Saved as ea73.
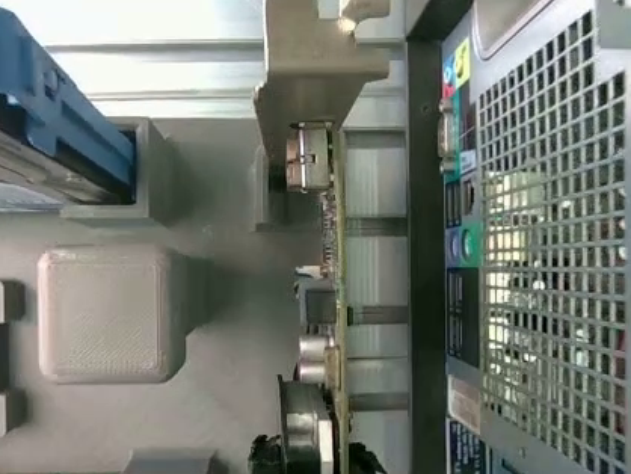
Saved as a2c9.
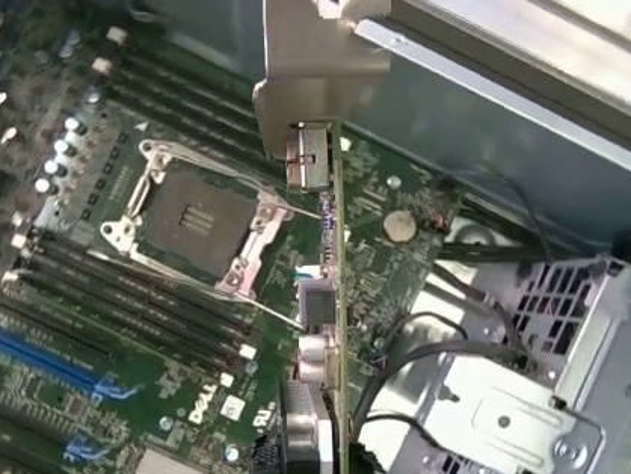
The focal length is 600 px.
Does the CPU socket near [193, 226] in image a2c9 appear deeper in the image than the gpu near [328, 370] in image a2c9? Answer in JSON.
{"answer": true}
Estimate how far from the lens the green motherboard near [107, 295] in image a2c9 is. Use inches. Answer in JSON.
{"answer_in": 13.9}
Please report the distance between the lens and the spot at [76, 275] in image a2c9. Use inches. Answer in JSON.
{"answer_in": 13.9}
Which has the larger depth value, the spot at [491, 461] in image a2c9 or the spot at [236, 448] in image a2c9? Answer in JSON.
{"answer": "spot at [236, 448] in image a2c9"}
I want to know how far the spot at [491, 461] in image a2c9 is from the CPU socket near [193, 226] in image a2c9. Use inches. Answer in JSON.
{"answer_in": 8.3}
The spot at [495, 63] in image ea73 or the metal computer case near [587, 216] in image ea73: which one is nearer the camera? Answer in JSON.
{"answer": "metal computer case near [587, 216] in image ea73"}
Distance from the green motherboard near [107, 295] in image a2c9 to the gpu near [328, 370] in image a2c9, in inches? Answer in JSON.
{"answer_in": 9.6}
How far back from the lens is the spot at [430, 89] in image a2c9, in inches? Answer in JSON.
{"answer_in": 9.9}
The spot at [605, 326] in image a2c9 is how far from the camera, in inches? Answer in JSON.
{"answer_in": 11.8}
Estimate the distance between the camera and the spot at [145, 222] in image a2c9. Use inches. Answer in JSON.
{"answer_in": 14.1}
